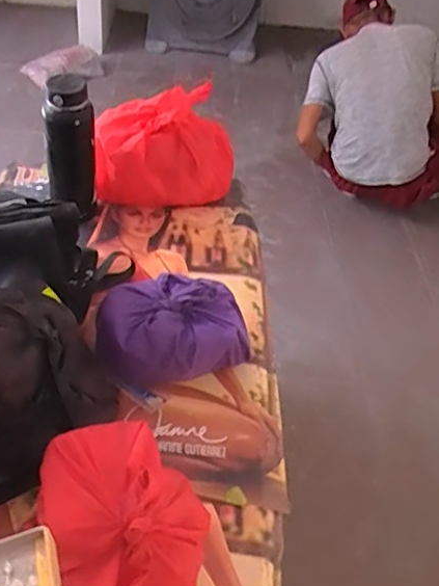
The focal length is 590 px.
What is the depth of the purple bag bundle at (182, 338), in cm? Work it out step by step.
Edges: (95, 331), (247, 331)
True size ≈ 23.8 cm
Size in the image = 247 − 95 = 152 px
Depth = focal length × true size ÷ size in the image = 590 × 23.8 ÷ 152 = 92.4 cm
